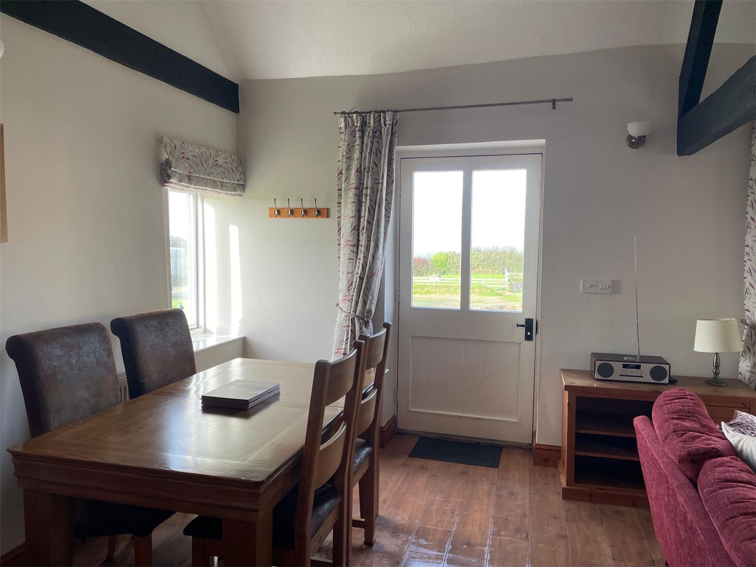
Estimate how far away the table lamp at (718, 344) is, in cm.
269.9
